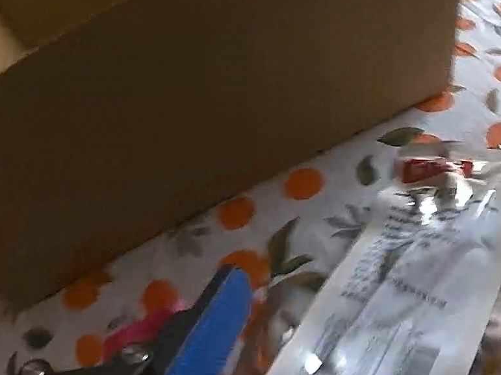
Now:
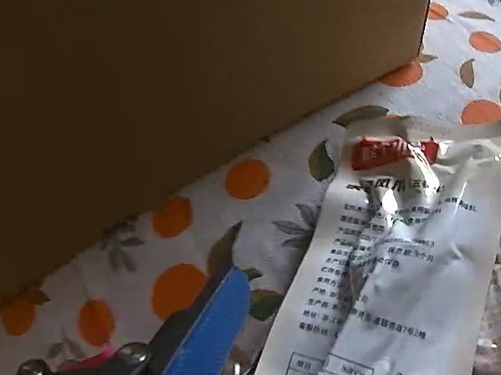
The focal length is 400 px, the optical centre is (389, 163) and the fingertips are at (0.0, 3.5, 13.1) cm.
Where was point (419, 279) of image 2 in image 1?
[445, 259]
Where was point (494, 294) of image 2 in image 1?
out of view
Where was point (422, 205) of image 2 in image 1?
[454, 207]
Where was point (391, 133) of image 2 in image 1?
[436, 154]
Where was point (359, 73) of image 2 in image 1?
[397, 101]
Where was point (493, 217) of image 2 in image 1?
out of view
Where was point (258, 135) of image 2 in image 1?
[315, 149]
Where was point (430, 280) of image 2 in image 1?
[454, 261]
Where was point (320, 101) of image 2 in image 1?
[366, 123]
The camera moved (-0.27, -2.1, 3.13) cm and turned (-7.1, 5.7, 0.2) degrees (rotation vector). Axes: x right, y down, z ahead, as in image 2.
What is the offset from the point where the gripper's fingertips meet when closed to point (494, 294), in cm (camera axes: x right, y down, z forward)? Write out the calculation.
Match in image 1: out of view, so can't triangulate
Depth by eye ≈ 11.7 cm
Right of the camera ≈ 3.3 cm
Down from the camera ≈ 4.1 cm
Offset = (right, down, depth) - fingertips = (3.3, 4.1, 11.7) - (0.0, 3.5, 13.1) = (3.3, 0.6, -1.4) cm
Would the fingertips close on that exact spot? maybe
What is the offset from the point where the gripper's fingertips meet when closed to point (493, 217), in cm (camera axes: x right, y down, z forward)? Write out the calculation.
Match in image 1: out of view, so can't triangulate
Depth by eye ≈ 13.4 cm
Right of the camera = (x - centre x) · depth / focal length = (493 - 389) · 13.4 / 400 = 3.5 cm
Down from the camera = (y - centre y) · depth / focal length = (217 - 163) · 13.4 / 400 = 1.8 cm
Offset = (right, down, depth) - fingertips = (3.5, 1.8, 13.4) - (0.0, 3.5, 13.1) = (3.5, -1.7, 0.3) cm
Would the fingertips close on that exact spot? maybe
